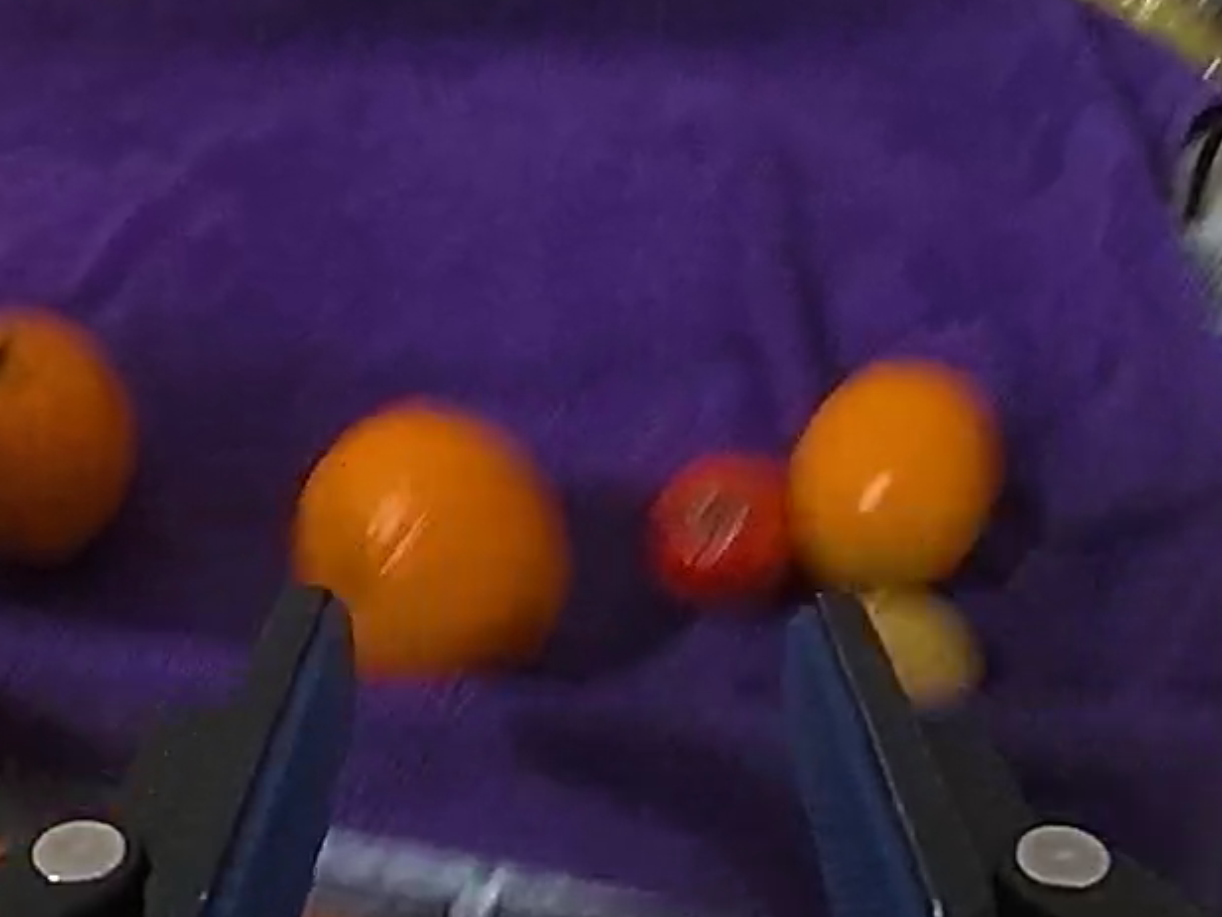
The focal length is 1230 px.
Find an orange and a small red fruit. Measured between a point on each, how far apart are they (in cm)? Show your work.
Orange: pixel (429, 524), depth ≈ 16.5 cm
Small red fruit: pixel (717, 534), depth ≈ 18.1 cm
Difference in the image plane ≈ 4.2 cm
Depth difference = 18.1 − 16.5 = 1.6 cm
Distance = √(difference in the image plane² + depth difference²) = √(4.2² + 1.6²) = 4.5 cm
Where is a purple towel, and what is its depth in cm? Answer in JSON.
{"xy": [606, 193], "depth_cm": 27.0}
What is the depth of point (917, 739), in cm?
9.5
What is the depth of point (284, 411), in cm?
23.0
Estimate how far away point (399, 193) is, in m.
0.28
